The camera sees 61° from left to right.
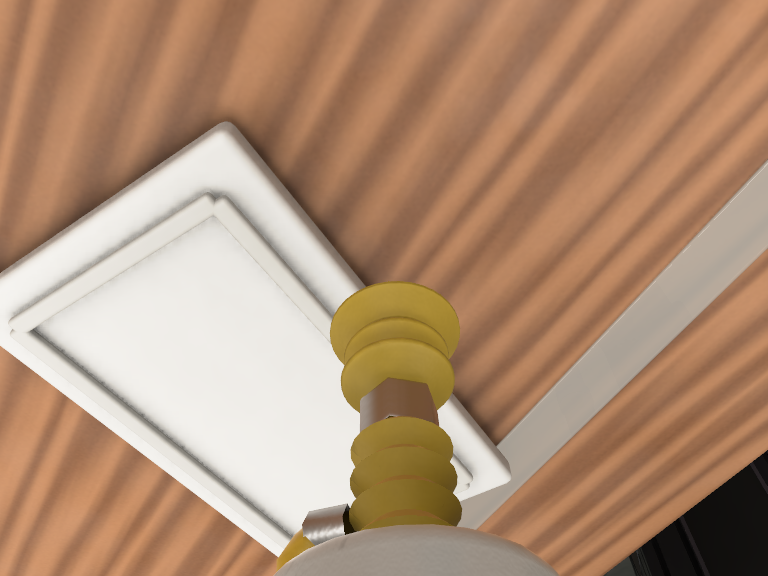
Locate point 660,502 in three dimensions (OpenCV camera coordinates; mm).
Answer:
(154, 120, 361)

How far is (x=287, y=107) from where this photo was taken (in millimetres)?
224

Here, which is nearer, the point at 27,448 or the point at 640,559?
the point at 27,448

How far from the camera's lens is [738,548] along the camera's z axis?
926 mm

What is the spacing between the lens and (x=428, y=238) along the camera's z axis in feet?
0.84

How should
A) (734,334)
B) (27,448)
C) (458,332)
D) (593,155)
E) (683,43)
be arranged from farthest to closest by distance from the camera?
(27,448), (734,334), (593,155), (683,43), (458,332)

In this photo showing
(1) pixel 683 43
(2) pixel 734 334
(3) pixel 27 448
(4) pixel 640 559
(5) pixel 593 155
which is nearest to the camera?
(1) pixel 683 43

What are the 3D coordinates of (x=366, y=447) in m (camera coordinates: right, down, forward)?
(-0.003, 0.024, 0.098)

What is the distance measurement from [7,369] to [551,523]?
11.56 inches

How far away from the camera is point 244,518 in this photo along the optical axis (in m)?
0.34

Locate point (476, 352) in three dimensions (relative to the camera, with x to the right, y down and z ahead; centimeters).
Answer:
(4.2, 2.9, 29.2)

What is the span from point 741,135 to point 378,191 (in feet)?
0.43

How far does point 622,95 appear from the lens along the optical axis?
0.22m

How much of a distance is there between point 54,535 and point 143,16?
0.980 feet

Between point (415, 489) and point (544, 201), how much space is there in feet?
0.59

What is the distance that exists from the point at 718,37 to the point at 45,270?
9.89 inches

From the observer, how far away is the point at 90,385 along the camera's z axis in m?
0.27

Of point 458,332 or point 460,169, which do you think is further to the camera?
point 460,169

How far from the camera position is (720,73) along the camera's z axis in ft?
0.72

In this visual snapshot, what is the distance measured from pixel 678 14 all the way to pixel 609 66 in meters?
0.03

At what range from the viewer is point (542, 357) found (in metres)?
0.29

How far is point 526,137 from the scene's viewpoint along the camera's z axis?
232mm

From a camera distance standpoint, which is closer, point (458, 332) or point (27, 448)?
point (458, 332)
